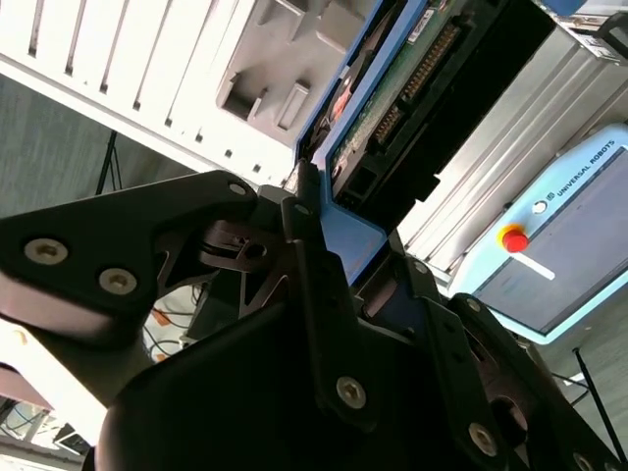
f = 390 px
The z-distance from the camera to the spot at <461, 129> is 12 centimetres.
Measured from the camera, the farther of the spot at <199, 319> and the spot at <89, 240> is the spot at <199, 319>.
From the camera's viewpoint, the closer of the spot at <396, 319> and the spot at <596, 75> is the spot at <396, 319>.
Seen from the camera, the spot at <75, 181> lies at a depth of 140 centimetres.
